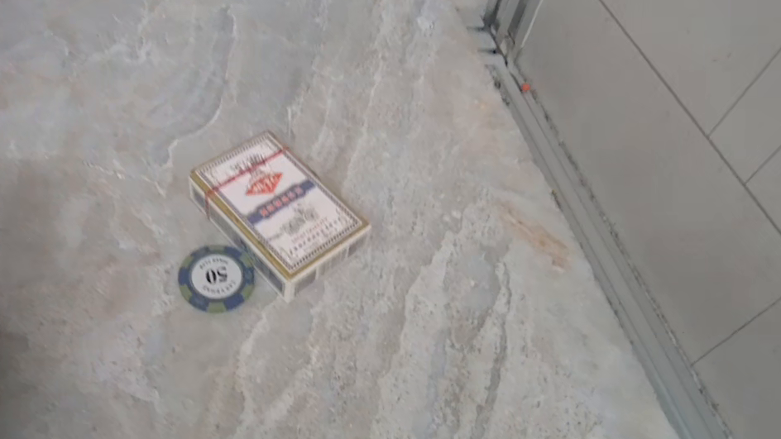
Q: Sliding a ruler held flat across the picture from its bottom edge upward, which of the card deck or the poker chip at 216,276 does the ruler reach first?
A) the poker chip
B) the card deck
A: A
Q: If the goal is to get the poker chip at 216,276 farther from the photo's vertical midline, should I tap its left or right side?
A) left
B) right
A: B
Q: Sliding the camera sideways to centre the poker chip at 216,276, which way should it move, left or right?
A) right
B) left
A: B
